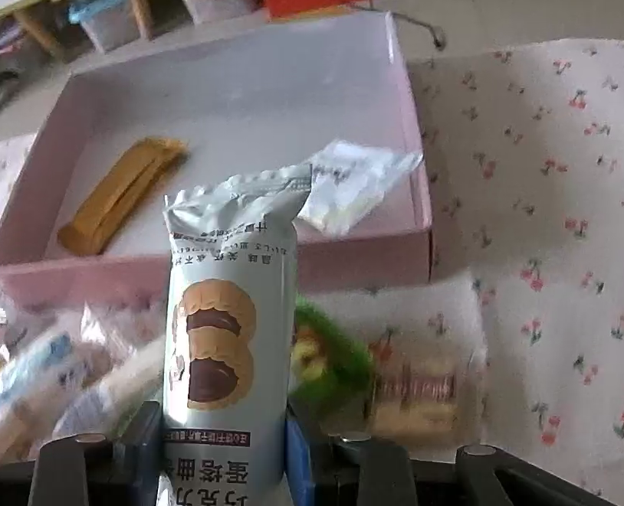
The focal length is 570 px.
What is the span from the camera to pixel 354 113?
1.200ft

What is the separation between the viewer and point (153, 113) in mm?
406

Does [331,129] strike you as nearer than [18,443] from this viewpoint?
No

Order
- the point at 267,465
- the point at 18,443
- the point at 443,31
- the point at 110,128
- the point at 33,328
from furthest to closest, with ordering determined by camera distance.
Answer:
the point at 443,31 > the point at 110,128 > the point at 33,328 > the point at 18,443 > the point at 267,465

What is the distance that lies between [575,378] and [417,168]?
0.125m

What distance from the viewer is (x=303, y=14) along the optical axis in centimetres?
104.9

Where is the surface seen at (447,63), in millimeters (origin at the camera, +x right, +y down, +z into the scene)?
(97, -132, 380)

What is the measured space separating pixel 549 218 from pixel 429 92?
0.410 feet

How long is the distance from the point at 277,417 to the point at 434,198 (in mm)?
221

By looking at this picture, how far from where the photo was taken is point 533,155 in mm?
317

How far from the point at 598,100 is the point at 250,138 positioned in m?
0.232

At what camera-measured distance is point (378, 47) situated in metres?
0.381

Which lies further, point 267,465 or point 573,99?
point 573,99

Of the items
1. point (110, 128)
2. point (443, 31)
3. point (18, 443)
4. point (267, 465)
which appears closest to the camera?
point (267, 465)

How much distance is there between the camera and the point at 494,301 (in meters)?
0.267

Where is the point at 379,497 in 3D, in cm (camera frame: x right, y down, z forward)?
(1.0, 3.4, 7.6)

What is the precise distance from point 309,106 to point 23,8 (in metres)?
1.012

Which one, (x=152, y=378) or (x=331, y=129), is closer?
(x=152, y=378)

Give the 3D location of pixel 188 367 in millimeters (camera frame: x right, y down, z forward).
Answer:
(-25, 23, 113)

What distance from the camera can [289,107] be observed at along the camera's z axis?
0.384 metres

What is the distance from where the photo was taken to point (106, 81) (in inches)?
15.76

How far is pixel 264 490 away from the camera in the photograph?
110mm
